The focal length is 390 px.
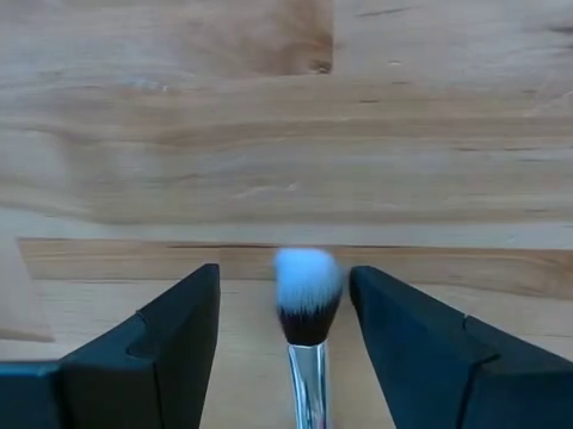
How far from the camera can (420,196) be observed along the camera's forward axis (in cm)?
9.6

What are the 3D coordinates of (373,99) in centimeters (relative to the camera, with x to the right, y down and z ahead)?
(1.9, -2.5, 8.6)

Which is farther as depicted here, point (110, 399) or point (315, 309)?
point (315, 309)

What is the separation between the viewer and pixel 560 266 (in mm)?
102

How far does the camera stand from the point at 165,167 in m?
0.099

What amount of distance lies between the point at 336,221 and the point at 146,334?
5.6 cm

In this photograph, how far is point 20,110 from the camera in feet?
0.311

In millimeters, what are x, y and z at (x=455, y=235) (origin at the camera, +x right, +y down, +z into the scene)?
(42, 5, 100)

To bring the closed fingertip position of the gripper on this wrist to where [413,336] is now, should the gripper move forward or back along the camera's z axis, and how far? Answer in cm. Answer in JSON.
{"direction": "back", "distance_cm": 3.3}

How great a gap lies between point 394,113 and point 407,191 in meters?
0.019

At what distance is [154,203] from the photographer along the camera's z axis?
0.342ft

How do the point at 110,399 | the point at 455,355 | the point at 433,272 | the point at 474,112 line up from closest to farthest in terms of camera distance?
the point at 110,399
the point at 455,355
the point at 474,112
the point at 433,272

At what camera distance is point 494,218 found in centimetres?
9.7

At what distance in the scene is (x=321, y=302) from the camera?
10.6cm

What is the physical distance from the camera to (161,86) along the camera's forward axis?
0.089 metres

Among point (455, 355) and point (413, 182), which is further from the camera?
point (413, 182)

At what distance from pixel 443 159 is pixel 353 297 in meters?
0.044

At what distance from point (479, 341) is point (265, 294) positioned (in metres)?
0.061

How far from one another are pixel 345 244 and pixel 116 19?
3.04 inches

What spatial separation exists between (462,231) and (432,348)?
0.039m

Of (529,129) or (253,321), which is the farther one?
(253,321)

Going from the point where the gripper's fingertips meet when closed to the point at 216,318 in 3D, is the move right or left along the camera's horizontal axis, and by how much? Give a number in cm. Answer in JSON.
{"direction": "left", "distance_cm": 2.0}

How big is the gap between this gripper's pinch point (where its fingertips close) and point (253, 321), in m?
0.021

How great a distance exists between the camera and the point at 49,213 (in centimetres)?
10.9

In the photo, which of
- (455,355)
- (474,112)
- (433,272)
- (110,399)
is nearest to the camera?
(110,399)

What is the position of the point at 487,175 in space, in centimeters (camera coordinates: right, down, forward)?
(4.6, -0.9, 9.2)

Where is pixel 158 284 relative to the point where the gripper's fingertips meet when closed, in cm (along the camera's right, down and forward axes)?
(-4.2, 0.2, 0.7)
